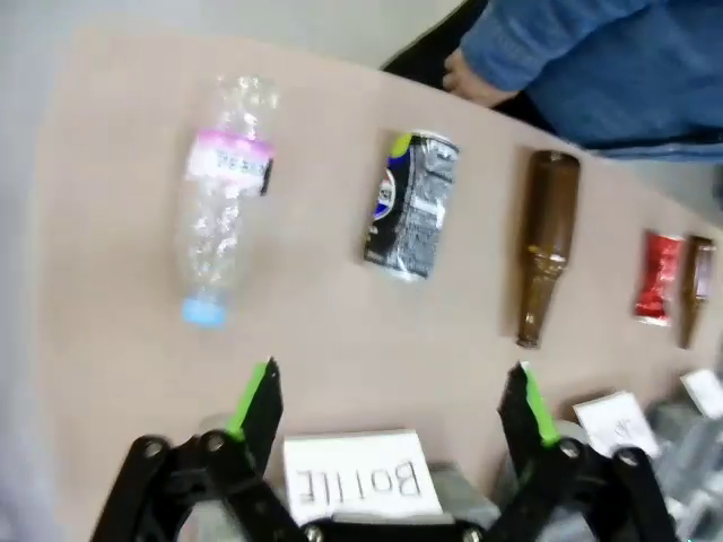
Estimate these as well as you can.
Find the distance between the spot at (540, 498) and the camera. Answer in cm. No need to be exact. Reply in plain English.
It's about 8 cm away.

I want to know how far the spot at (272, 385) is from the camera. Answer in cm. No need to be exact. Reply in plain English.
Estimated at 14 cm.

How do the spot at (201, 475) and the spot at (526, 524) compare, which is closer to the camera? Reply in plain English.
The spot at (526, 524), I think.

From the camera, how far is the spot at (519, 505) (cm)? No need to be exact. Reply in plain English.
Its depth is about 8 cm.

